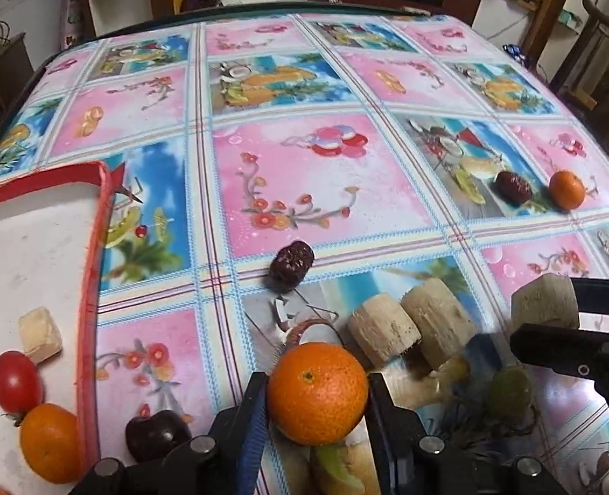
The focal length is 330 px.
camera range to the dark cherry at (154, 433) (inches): 4.0
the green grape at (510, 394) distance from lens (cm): 11.8
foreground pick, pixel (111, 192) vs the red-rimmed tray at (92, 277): red-rimmed tray at (92, 277)
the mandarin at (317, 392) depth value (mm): 94
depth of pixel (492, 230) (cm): 19.9
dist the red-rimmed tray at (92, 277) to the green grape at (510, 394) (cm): 20.7
